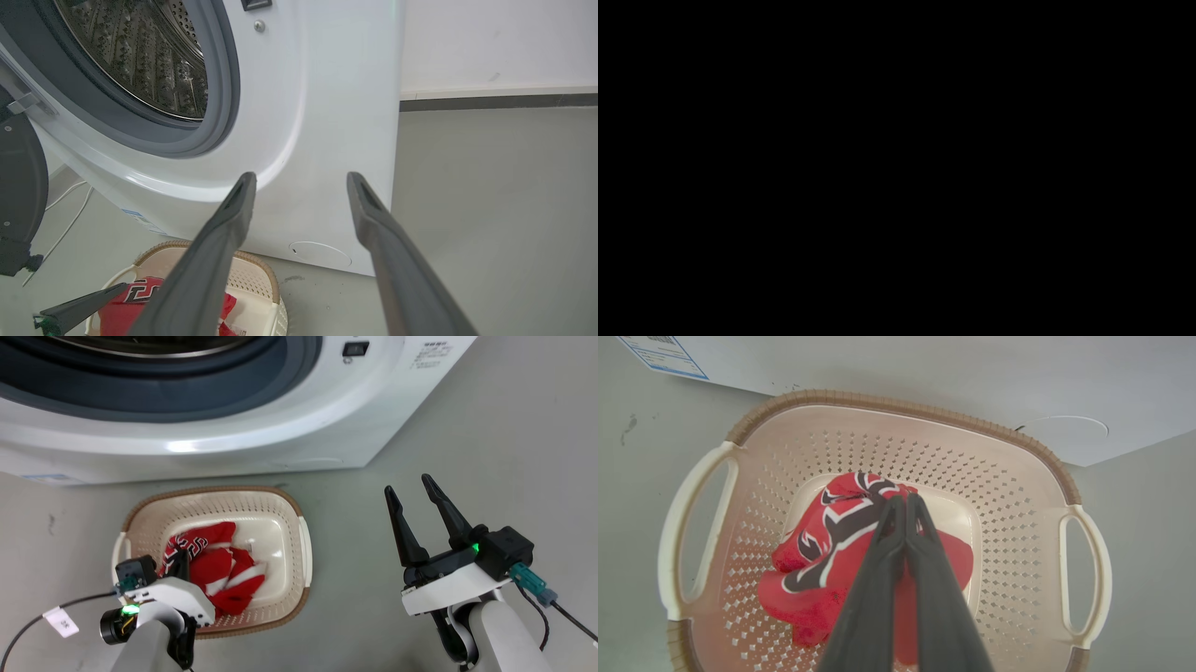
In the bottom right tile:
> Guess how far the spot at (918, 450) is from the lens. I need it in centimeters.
28.8 cm
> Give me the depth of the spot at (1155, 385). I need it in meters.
0.200 m
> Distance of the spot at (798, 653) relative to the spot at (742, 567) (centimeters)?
9.2 cm
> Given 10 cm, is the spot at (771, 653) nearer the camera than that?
no
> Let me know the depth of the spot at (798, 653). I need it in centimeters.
24.8 cm
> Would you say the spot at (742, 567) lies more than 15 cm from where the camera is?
yes
